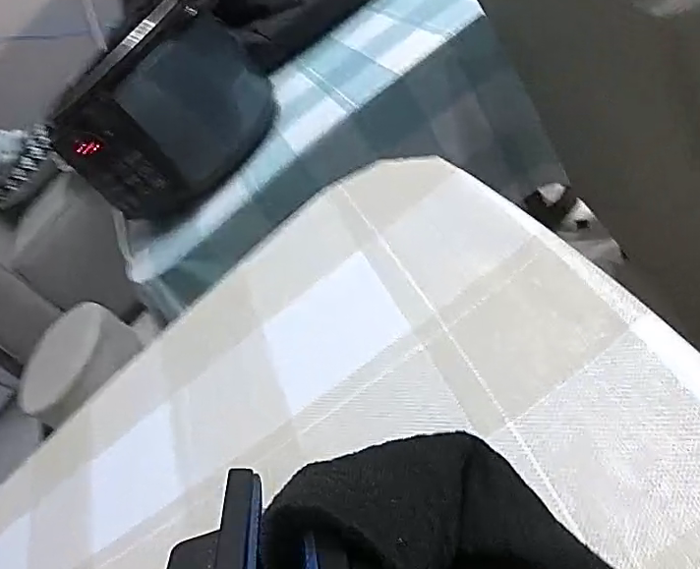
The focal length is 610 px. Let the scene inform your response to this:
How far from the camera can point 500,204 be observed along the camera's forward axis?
32.1cm

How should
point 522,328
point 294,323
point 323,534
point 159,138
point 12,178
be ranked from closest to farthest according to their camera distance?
point 323,534 → point 522,328 → point 294,323 → point 159,138 → point 12,178

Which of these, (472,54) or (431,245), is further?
(472,54)

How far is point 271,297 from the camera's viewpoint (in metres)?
0.390

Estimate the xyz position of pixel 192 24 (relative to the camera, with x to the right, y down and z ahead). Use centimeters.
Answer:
(-20.3, -36.0, 75.2)

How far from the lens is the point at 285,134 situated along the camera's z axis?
2.701ft

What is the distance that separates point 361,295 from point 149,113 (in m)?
0.513

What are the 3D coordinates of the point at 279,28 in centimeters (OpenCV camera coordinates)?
(-11.1, -45.1, 98.8)

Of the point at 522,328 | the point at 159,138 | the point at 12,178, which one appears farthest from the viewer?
the point at 12,178

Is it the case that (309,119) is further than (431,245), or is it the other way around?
(309,119)

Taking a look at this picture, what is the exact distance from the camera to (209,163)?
78.7 cm

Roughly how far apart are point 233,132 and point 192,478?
58.6cm

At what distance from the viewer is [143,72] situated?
2.317 feet

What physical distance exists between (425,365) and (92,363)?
1131mm

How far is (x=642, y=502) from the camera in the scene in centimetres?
17.9

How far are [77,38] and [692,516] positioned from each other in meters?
2.357

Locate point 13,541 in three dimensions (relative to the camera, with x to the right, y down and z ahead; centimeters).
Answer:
(-26.1, 20.0, 38.9)

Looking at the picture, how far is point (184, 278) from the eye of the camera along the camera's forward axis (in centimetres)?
77.2

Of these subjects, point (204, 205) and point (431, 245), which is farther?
point (204, 205)

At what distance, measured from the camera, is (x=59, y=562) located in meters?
0.339

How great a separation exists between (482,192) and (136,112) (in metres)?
0.532

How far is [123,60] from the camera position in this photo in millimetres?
689

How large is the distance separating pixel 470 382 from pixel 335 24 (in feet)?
3.069
